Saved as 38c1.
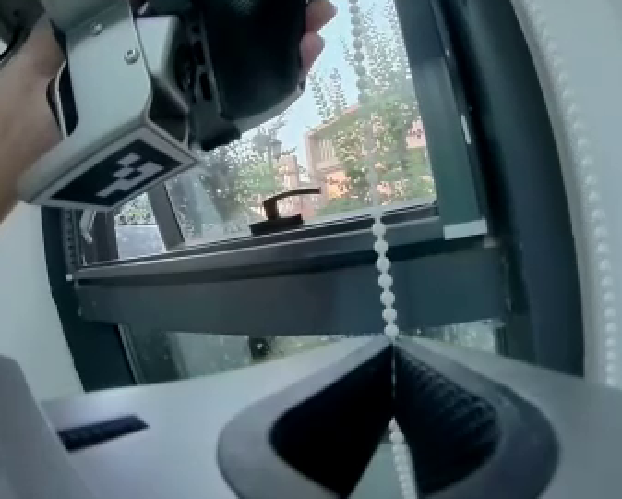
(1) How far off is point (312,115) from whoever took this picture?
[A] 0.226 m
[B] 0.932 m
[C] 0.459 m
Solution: [C] 0.459 m
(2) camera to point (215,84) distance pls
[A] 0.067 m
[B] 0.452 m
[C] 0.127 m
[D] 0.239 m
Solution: [C] 0.127 m
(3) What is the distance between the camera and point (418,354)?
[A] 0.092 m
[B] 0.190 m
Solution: [A] 0.092 m
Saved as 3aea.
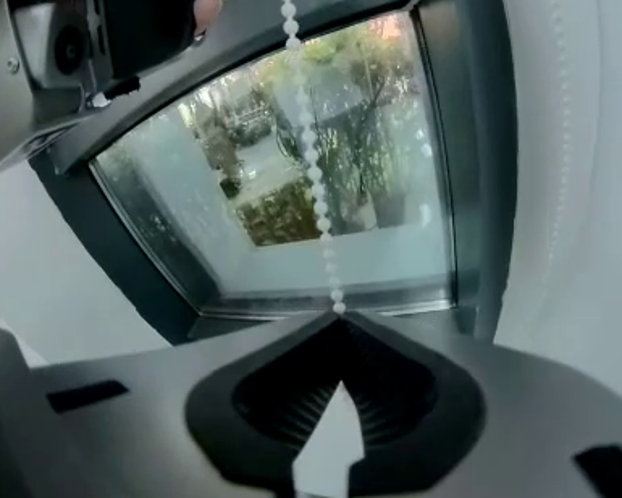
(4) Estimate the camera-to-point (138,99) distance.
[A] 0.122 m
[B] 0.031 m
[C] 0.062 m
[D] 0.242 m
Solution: [D] 0.242 m
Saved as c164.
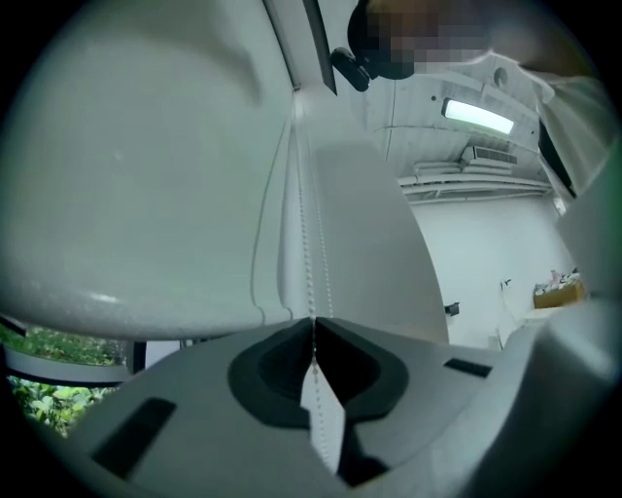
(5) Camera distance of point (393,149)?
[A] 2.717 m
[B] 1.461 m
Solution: [B] 1.461 m
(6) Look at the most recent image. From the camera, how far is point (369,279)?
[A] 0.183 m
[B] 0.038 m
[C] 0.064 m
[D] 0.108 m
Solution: [A] 0.183 m
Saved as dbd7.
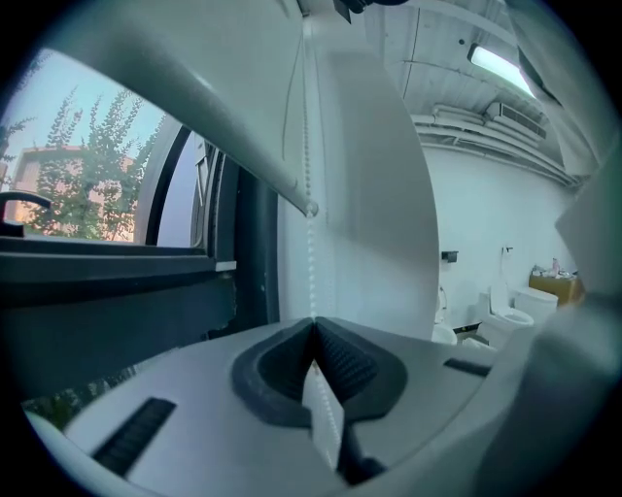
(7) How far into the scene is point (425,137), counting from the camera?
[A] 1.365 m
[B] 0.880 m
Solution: [A] 1.365 m
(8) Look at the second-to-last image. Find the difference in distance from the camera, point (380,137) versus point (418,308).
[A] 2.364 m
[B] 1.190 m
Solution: [B] 1.190 m
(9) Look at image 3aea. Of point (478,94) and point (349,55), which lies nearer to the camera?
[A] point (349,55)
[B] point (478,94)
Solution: [B] point (478,94)
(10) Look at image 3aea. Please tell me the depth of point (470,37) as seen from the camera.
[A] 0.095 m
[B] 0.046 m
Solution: [A] 0.095 m
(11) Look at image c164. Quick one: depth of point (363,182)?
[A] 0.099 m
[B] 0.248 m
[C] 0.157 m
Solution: [B] 0.248 m
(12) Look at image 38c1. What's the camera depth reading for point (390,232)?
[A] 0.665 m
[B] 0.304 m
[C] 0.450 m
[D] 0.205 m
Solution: [D] 0.205 m
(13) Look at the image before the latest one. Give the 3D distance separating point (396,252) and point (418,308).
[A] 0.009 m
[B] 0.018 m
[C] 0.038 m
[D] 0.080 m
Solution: [D] 0.080 m
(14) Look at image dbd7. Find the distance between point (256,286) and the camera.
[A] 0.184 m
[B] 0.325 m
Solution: [A] 0.184 m
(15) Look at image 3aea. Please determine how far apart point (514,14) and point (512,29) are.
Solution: 0.011 m
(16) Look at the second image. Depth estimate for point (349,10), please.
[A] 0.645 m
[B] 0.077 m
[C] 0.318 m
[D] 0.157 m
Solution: [D] 0.157 m
